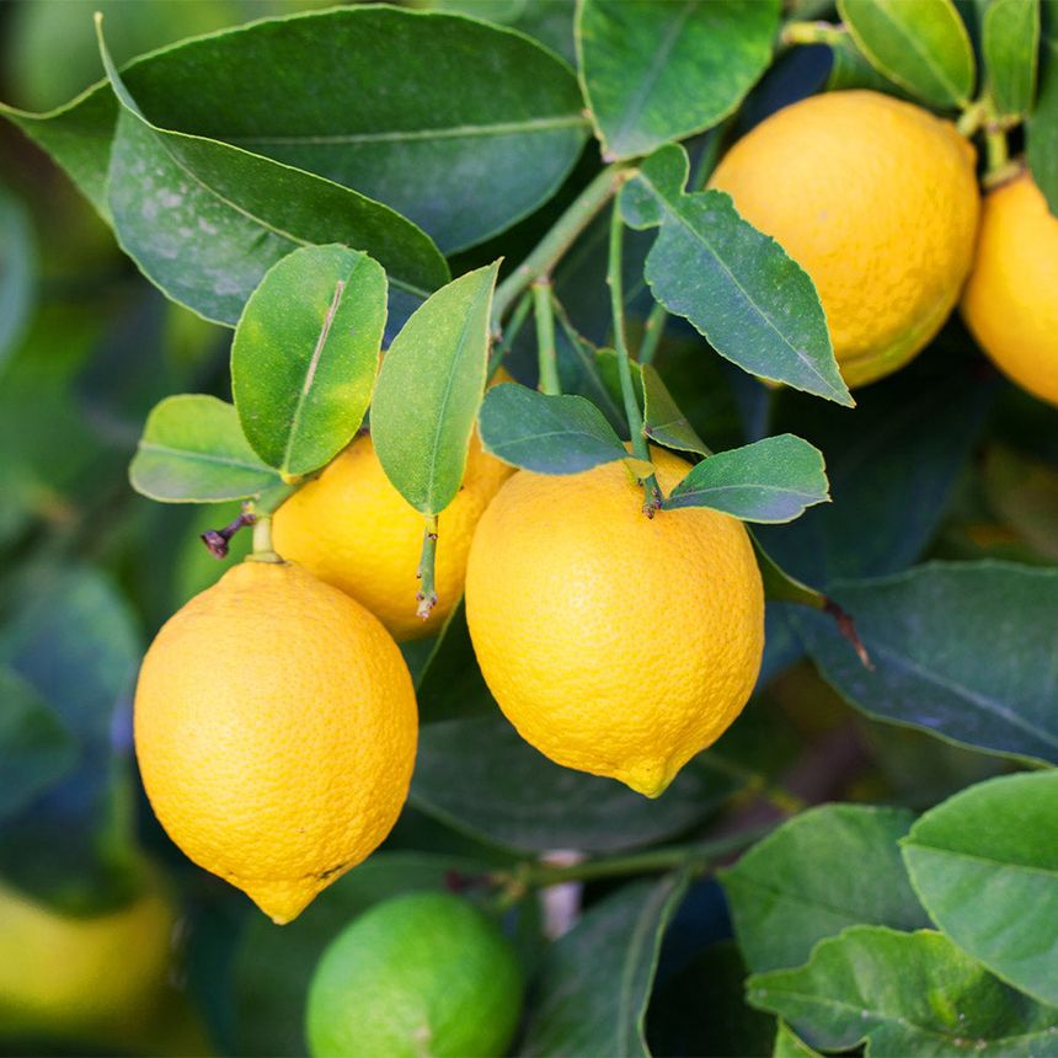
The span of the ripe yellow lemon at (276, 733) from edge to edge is 60 millimeters.
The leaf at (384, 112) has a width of 60 millimeters.
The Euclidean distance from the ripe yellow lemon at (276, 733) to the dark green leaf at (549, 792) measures 197 millimeters.
